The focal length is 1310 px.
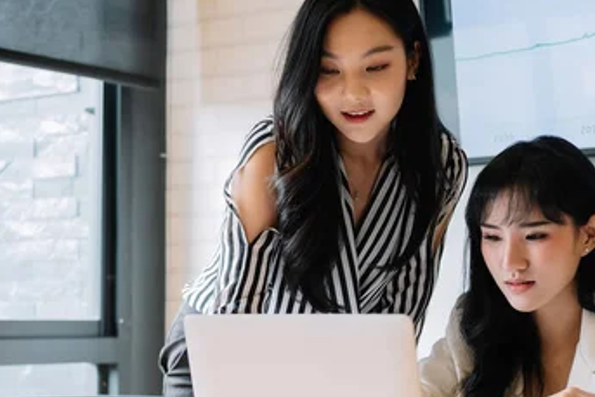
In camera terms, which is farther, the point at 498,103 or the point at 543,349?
the point at 498,103

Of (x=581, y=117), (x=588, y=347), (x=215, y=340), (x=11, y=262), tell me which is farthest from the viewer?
(x=11, y=262)

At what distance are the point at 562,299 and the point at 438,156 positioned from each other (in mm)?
343

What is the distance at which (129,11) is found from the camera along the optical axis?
383cm

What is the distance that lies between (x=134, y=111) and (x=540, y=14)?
1.37 m

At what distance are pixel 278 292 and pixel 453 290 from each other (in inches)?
45.6

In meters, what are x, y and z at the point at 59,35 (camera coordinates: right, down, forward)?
(-0.65, -0.44, 3.59)

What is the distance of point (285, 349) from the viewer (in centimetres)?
147

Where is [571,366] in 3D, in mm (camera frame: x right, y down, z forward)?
(428, 263, 2044)

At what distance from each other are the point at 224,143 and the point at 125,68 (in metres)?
0.36

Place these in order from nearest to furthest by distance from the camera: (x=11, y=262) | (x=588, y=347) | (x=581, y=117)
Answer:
(x=588, y=347) < (x=581, y=117) < (x=11, y=262)

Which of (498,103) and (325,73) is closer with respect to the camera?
(325,73)

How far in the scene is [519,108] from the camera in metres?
3.03

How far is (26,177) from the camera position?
142 inches

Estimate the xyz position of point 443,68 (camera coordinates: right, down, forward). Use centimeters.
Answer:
(35, -31, 317)

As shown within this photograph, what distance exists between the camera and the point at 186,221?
3.87m

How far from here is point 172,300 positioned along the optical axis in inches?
152

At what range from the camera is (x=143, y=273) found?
3856mm

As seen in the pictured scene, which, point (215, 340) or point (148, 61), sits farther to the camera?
point (148, 61)

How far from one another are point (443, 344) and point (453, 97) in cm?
109

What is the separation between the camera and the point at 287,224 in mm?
2088

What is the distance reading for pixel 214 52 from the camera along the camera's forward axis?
3841 mm

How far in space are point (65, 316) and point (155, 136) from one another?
0.61m
